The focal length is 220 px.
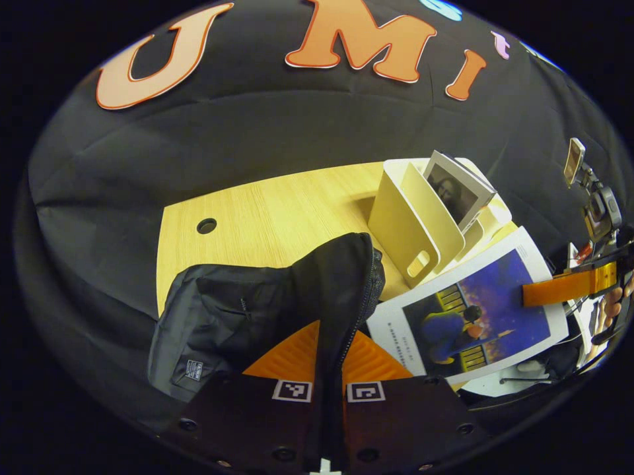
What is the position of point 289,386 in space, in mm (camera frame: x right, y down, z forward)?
(-12, 66, 63)

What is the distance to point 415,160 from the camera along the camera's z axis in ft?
1.448

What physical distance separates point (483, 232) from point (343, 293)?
0.441m

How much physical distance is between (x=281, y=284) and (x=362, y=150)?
0.577 meters

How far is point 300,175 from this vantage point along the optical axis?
669 mm

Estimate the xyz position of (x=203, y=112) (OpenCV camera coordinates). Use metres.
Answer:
(-0.261, -0.321, 0.346)

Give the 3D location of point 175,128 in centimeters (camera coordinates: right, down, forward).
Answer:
(-33.3, -28.9, 34.6)

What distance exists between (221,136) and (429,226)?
561mm

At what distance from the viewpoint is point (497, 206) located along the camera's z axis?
1.349 ft

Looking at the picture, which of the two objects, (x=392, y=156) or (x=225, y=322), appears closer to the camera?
(x=225, y=322)

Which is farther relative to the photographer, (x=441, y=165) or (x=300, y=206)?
(x=300, y=206)

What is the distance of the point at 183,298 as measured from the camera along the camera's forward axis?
11.12 inches

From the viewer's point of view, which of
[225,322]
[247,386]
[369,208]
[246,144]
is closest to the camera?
[247,386]

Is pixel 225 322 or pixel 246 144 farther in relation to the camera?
pixel 246 144

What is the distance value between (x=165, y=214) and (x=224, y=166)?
248 millimetres

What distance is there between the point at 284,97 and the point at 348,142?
27.9 centimetres

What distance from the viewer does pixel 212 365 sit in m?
0.224

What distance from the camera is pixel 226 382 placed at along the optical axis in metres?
0.060

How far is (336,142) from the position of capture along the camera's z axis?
0.590 metres

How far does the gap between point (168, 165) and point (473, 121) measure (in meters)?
1.028

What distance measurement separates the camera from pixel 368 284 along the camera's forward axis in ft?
0.422

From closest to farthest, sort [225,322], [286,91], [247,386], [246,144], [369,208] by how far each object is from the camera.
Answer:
[247,386]
[225,322]
[286,91]
[246,144]
[369,208]

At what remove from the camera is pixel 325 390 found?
6.7cm
